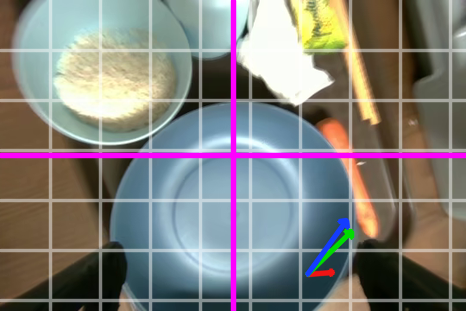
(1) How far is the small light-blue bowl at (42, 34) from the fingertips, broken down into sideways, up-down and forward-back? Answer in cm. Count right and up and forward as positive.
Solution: [-14.5, 6.2, 14.9]
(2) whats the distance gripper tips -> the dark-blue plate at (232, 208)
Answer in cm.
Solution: 17.8
